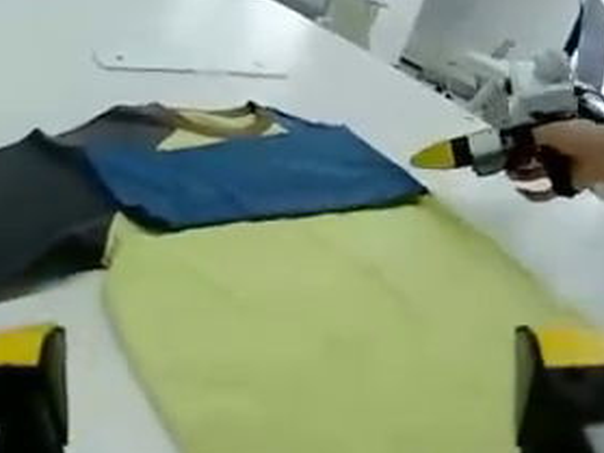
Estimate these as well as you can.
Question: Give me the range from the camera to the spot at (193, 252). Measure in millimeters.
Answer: Maybe 282 millimeters.

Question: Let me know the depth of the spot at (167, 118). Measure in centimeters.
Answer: The spot at (167, 118) sits about 40.0 centimeters away.

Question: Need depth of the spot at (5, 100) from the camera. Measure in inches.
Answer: 13.2 inches or so.

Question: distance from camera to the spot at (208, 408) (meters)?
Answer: It's about 0.202 meters away.

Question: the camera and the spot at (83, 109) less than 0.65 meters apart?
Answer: Yes.

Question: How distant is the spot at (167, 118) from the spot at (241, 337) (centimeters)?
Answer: Roughly 24.1 centimeters in a straight line.

